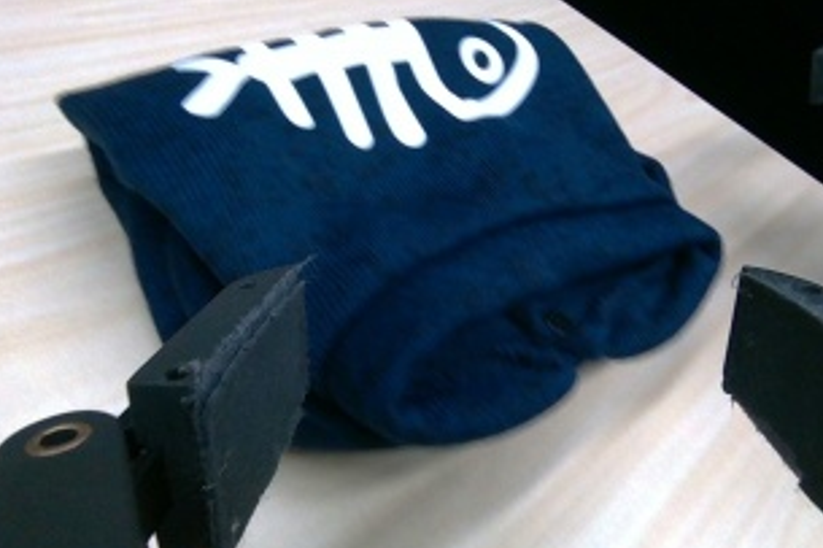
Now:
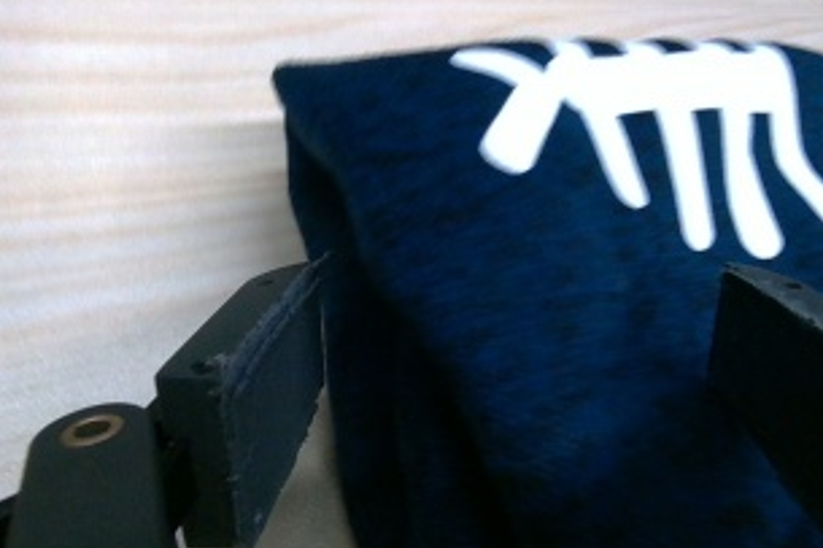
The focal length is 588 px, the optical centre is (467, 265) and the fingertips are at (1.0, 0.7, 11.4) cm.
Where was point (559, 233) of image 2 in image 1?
[255, 149]
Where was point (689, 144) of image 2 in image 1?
[345, 89]
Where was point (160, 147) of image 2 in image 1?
out of view
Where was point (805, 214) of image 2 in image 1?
[447, 118]
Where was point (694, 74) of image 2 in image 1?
[345, 46]
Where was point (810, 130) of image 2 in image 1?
[445, 67]
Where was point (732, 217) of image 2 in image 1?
[388, 127]
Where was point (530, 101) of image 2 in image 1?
[223, 80]
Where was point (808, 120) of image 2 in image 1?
[442, 60]
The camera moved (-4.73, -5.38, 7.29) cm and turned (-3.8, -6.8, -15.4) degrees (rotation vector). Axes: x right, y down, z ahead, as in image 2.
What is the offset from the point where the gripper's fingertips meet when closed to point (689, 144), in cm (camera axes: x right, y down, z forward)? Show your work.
Same point in image 1: (345, 89)
Lens distortion: small
With the camera's turn undone = (345, 89) rotated by (3.8, 6.8, 15.4) degrees = (470, 31)
Parallax in x = 470 - 689 = -219 px
Pixels from centre = 470 - 467 = 3 px
Depth = (focal length * move right - pixels from centre * move ahead) / parallax = (588 * (-4.73) - 3 * 7.29) / (-219) = (-2781.24 - 21.87) / (-219) = -2803.11 / (-219) = 12.8 cm
Right of the camera = (x - centre x) * depth / focal length = (689 - 467) * 12.8 / 588 = 4.8 cm
Down from the camera = (y - centre y) * depth / focal length = (144 - 265) * 12.8 / 588 = -2.6 cm
Offset = (right, down, depth) - fingertips = (4.8, -2.6, 12.8) - (1.0, 0.7, 11.4) = (3.8, -3.3, 1.4) cm
Between the fingers? no
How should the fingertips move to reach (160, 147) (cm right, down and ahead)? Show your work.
Same point in image 1: out of view, so can't triangulate
Depth by eye: about 14.0 cm
Right of the camera = (x - centre x) * depth / focal length = (160 - 467) * 14.0 / 588 = -7.3 cm
Down from the camera = (y - centre y) * depth / focal length = (147 - 265) * 14.0 / 588 = -2.8 cm
Offset = (right, down, depth) - fingertips = (-7.3, -2.8, 14.0) - (1.0, 0.7, 11.4) = (-8.3, -3.5, 2.6) cm
Between the fingers? no
